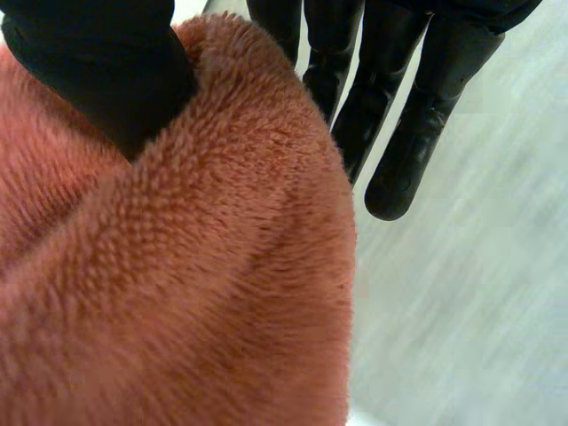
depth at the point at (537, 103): 19.9 in.
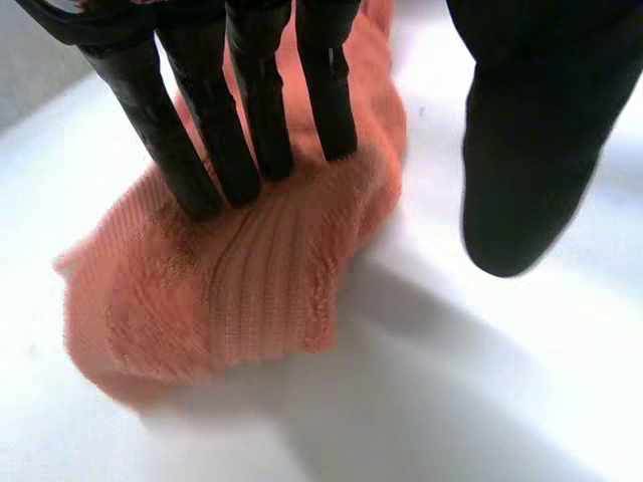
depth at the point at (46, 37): 25.0 in.
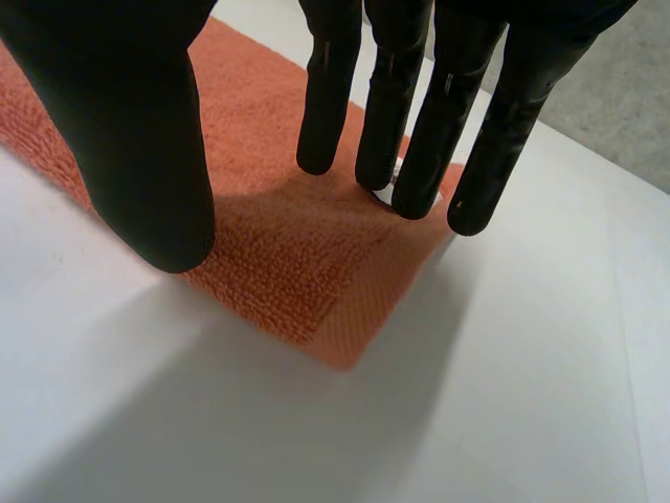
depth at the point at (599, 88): 20.0 in.
